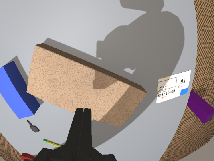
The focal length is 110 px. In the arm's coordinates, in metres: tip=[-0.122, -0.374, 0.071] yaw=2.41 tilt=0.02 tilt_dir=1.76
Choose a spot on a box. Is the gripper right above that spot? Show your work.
Box: pixel (82, 85)
Going straight down, the gripper lands at: (86, 92)
Gap right in the picture ≈ -0.006 m
Gap up in the picture ≈ 0.010 m
Picture right, in the arm's axes = (cos(yaw), sin(yaw)) = (cos(2.41), sin(2.41)) = (-0.744, 0.668)
Picture up, in the arm's axes = (-sin(yaw), cos(yaw)) = (-0.668, -0.744)
Move = gap right × picture right + gap up × picture up = -0.006 × (-0.744, 0.668) + 0.010 × (-0.668, -0.744) = (-0.002, -0.011) m
Target = tip + move = (-0.122, -0.374) + (-0.002, -0.011) = (-0.124, -0.385) m
Length of the move = √((-0.002)² + (-0.011)²) = 0.011 m
Lined up (within 0.02 m)? 0.011 < 0.02, so yes
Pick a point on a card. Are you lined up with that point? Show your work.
Card: pixel (172, 86)
Going straight down, the gripper lands at: (86, 92)
Gap right in the picture ≈ 0.160 m
Gap up in the picture ≈ -0.003 m
Picture right, in the arm's axes = (cos(yaw), sin(yaw)) = (cos(2.41), sin(2.41)) = (-0.744, 0.668)
Picture up, in the arm's axes = (-sin(yaw), cos(yaw)) = (-0.668, -0.744)
Move = gap right × picture right + gap up × picture up = 0.160 × (-0.744, 0.668) + (-0.003) × (-0.668, -0.744) = (-0.117, 0.109) m
Target = tip + move = (-0.122, -0.374) + (-0.117, 0.109) = (-0.239, -0.265) m
Length of the move = √((-0.117)² + 0.109²) = 0.160 m
Lined up (within 0.02 m)? 0.160 ≥ 0.02, so no
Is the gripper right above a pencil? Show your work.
Pencil: pixel (51, 143)
Going straight down, the gripper lands at: (86, 92)
Gap right in the picture ≈ -0.094 m
Gap up in the picture ≈ -0.175 m
Picture right, in the arm's axes = (cos(yaw), sin(yaw)) = (cos(2.41), sin(2.41)) = (-0.744, 0.668)
Picture up, in the arm's axes = (-sin(yaw), cos(yaw)) = (-0.668, -0.744)
Move = gap right × picture right + gap up × picture up = -0.094 × (-0.744, 0.668) + (-0.175) × (-0.668, -0.744) = (0.187, 0.067) m
Target = tip + move = (-0.122, -0.374) + (0.187, 0.067) = (0.065, -0.307) m
Length of the move = √(0.187² + 0.067²) = 0.199 m
Lined up (within 0.02 m)? 0.199 ≥ 0.02, so no
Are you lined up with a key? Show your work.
Key: pixel (33, 127)
Going straight down, the gripper lands at: (86, 92)
Gap right in the picture ≈ -0.129 m
Gap up in the picture ≈ -0.121 m
Picture right, in the arm's axes = (cos(yaw), sin(yaw)) = (cos(2.41), sin(2.41)) = (-0.744, 0.668)
Picture up, in the arm's axes = (-sin(yaw), cos(yaw)) = (-0.668, -0.744)
Move = gap right × picture right + gap up × picture up = -0.129 × (-0.744, 0.668) + (-0.121) × (-0.668, -0.744) = (0.177, 0.004) m
Target = tip + move = (-0.122, -0.374) + (0.177, 0.004) = (0.055, -0.370) m
Length of the move = √(0.177² + 0.004²) = 0.177 m
Lined up (within 0.02 m)? 0.177 ≥ 0.02, so no
